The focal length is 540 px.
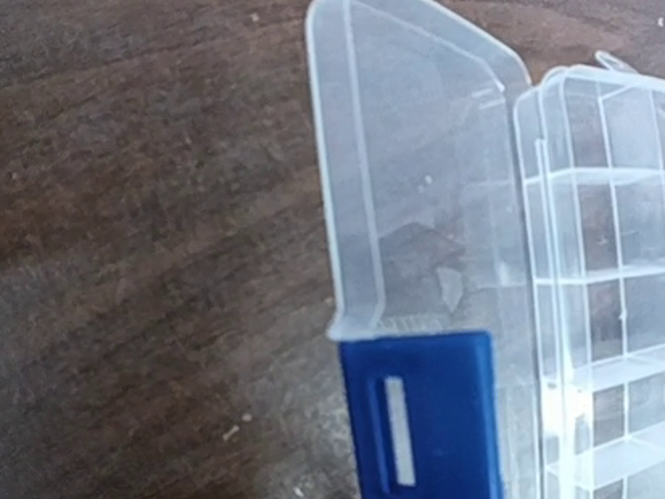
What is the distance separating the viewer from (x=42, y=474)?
0.090 m

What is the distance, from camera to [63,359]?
9.4 centimetres

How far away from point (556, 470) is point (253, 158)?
0.324ft

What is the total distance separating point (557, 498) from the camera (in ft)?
0.371

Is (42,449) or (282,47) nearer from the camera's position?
(42,449)

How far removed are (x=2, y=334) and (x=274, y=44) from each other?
80 mm

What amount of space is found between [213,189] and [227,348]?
0.031 metres

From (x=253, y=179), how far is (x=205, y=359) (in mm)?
37

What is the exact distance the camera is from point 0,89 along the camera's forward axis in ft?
0.303

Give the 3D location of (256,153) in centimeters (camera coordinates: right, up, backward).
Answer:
(-1.5, 1.9, -10.8)

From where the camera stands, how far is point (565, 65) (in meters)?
0.137

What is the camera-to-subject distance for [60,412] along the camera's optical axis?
92mm

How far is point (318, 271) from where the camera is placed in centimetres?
11.1

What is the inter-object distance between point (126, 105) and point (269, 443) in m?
0.074

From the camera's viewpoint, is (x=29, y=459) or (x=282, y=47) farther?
(x=282, y=47)

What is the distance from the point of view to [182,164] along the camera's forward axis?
0.340 ft

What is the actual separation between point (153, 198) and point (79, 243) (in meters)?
0.017

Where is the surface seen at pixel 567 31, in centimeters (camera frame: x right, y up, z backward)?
(6.5, 6.5, -13.8)

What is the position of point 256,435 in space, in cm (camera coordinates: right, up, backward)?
(-1.6, -3.7, -10.5)

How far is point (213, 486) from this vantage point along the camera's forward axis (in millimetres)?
101
